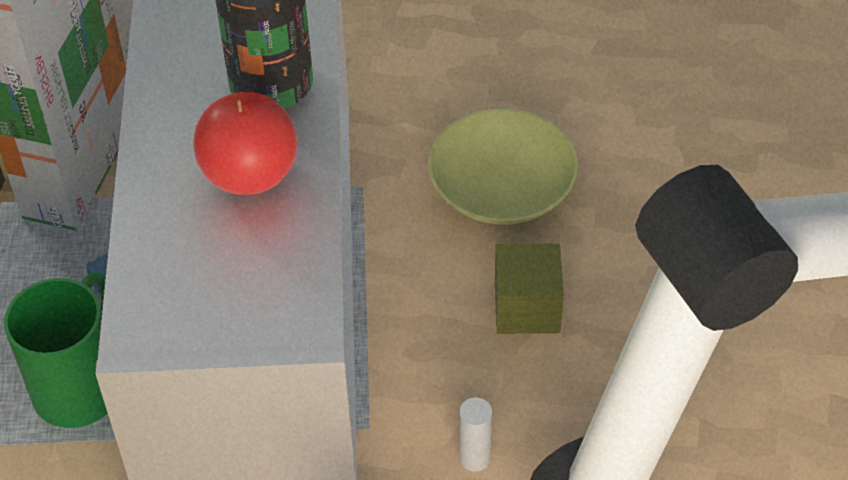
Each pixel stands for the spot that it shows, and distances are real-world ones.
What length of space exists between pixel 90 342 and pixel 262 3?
319 mm

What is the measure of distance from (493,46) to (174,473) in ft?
2.027

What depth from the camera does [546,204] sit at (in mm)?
1524

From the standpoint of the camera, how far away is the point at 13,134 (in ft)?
4.716

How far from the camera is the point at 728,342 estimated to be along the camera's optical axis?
1439mm

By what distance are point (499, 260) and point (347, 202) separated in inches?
7.15

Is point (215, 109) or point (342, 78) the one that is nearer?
point (215, 109)

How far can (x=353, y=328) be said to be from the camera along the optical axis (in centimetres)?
144.4

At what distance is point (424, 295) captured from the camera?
1477 mm

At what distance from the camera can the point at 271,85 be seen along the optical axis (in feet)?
4.238

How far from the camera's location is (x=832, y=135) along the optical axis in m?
1.592

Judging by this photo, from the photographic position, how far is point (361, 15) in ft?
5.606

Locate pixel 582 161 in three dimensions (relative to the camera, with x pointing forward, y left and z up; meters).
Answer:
(1.576, -0.155, 0.077)

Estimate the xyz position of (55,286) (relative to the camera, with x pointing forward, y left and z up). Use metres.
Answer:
(1.360, 0.310, -0.039)

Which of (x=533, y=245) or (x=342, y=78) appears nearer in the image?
(x=533, y=245)

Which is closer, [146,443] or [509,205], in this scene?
[146,443]

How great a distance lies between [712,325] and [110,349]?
17.38 inches
